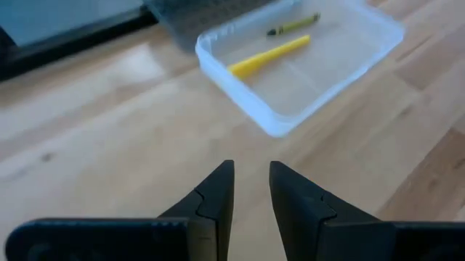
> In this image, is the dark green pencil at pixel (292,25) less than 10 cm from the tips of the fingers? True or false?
False.
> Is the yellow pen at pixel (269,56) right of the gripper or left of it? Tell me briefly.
My answer: right.
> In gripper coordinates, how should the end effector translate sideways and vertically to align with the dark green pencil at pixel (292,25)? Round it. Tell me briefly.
It's 7 cm to the right and 8 cm up.
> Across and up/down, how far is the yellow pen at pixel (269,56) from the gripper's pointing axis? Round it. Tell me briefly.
It's 3 cm to the right and 4 cm up.
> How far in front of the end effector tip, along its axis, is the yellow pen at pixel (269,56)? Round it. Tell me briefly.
Still 19 cm.
